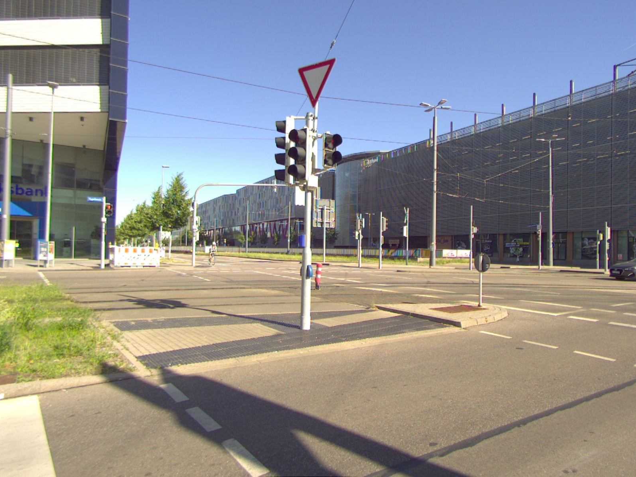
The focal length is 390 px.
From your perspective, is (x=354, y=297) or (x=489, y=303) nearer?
(x=489, y=303)

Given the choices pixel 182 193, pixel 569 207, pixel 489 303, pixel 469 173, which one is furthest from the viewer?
pixel 469 173

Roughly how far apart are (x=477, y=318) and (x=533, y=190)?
2435 inches

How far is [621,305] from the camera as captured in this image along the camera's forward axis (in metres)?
9.84

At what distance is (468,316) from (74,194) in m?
31.8

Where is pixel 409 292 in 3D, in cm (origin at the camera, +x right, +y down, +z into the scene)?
(264, 150, 1133)

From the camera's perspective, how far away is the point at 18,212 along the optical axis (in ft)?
91.4

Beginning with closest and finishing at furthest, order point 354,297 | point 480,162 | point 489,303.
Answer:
point 489,303, point 354,297, point 480,162

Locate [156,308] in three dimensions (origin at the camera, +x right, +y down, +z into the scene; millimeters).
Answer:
(-3229, 1342, 7777)

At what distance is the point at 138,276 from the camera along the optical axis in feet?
50.4

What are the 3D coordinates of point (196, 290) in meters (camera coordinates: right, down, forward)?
(-3.35, 1.39, 10.76)

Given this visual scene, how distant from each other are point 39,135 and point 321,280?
24702mm

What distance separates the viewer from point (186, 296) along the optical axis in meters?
9.62

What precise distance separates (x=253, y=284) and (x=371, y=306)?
5.51 m

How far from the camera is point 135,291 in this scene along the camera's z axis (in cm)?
1024

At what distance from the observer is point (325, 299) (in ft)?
31.7

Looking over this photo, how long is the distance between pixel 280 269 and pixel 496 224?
183 feet

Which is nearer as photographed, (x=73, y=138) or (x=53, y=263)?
(x=53, y=263)

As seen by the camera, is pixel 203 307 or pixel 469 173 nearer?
pixel 203 307

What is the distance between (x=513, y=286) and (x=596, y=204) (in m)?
50.0

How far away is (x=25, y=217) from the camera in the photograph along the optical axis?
3140 cm

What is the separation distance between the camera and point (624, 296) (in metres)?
11.6

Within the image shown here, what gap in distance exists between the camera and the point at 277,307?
8298mm
